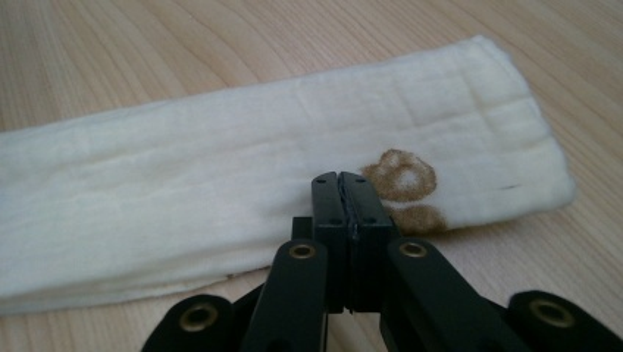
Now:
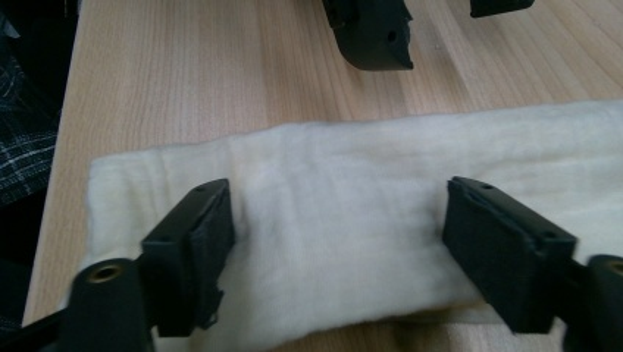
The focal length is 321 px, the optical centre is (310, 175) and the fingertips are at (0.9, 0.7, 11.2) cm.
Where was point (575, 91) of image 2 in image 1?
[173, 88]
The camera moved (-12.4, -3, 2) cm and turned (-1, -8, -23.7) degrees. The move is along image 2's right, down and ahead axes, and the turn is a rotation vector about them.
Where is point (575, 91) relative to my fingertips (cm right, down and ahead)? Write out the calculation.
Match in image 1: (173, 88)
Lens distortion: small
Without the rotation = (173, 88) rotated by (1, 8, 23.7) degrees = (267, 48)
Shift in x = 267 - 575 = -308 px
Pixels from centre = 267 - 310 = -43 px
Depth = (focal length × move right - pixels from centre × move ahead) / shift = (321 × (-12.4) - (-43) × 2) / (-308) = (-3980.4 - (-86)) / (-308) = -3894.4 / (-308) = 12.6 cm
Right of the camera = (x - centre x) × depth / focal length = (575 - 310) × 12.6 / 321 = 10.4 cm
Down from the camera = (y - centre y) × depth / focal length = (91 - 175) × 12.6 / 321 = -3.3 cm
Offset = (right, down, depth) - fingertips = (10.4, -3.3, 12.6) - (0.9, 0.7, 11.2) = (9.5, -4.0, 1.4) cm
Between the fingers? no
